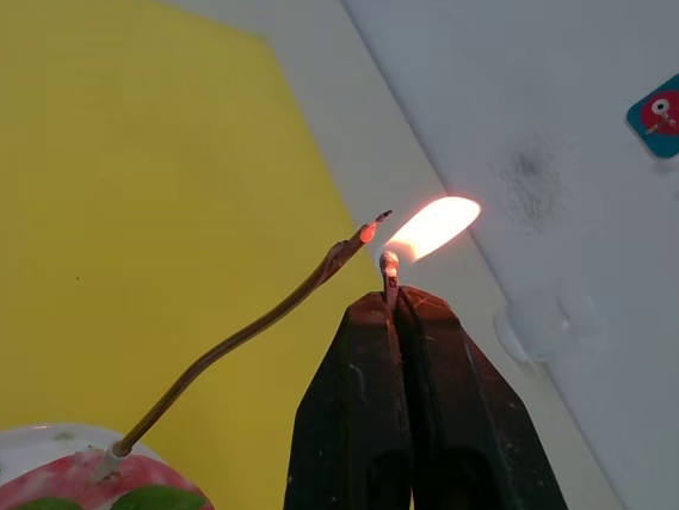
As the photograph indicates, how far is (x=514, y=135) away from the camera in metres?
0.600

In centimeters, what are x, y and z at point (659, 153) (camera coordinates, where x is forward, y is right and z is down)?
(50.7, 35.6, -11.3)

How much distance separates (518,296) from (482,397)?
568mm

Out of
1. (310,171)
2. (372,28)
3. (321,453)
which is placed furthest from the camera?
(372,28)

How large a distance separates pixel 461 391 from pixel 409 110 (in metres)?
0.670

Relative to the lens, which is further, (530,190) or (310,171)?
(530,190)

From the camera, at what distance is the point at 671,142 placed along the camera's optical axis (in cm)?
50.0

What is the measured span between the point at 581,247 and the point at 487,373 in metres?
0.552

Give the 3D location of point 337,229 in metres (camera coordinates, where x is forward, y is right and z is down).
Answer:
(0.403, -0.002, -0.021)

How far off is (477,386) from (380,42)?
2.423 feet

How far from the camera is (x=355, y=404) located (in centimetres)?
6.3

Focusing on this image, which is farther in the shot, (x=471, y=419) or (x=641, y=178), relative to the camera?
(x=641, y=178)

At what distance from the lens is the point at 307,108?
489 millimetres

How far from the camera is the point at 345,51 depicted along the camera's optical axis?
0.651 m

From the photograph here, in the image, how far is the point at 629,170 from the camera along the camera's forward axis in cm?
52.4

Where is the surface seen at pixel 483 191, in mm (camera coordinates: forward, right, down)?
(624, 194, -85)

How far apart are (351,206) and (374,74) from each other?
1.046 ft

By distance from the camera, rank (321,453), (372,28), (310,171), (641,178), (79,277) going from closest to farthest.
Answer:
(321,453) < (79,277) < (310,171) < (641,178) < (372,28)

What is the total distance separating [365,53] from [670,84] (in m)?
0.402

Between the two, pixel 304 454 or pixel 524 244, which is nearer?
pixel 304 454

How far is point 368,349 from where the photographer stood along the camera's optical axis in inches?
2.85

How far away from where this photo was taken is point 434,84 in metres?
0.665

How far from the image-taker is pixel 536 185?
0.585 metres
